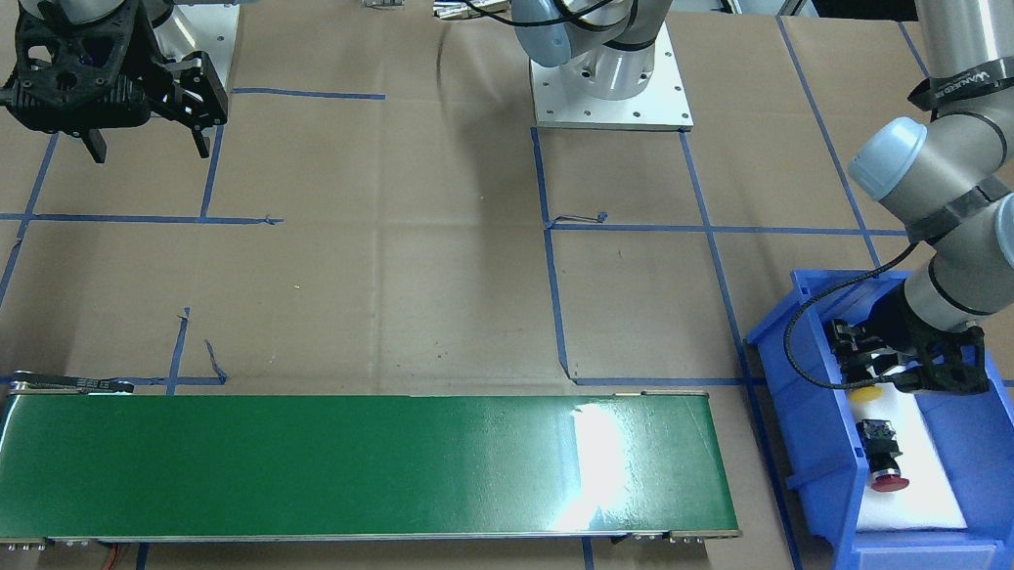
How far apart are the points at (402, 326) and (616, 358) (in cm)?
28.3
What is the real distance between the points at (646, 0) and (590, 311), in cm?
43.6
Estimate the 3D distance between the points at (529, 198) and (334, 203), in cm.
28.6
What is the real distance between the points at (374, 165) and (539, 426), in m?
0.475
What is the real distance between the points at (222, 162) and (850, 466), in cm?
88.9
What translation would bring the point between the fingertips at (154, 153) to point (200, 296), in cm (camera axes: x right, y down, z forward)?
-5.3, 13.7, 28.2
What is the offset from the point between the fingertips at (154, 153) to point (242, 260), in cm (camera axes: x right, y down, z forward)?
-0.6, 8.9, 31.0
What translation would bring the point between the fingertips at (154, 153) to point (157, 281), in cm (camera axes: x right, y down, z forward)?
-11.2, 11.7, 28.6
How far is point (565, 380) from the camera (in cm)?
86.8
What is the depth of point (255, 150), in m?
1.032
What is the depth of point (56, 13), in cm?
42.9
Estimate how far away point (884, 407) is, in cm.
83.5
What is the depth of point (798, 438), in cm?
80.9
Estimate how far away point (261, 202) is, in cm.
98.4
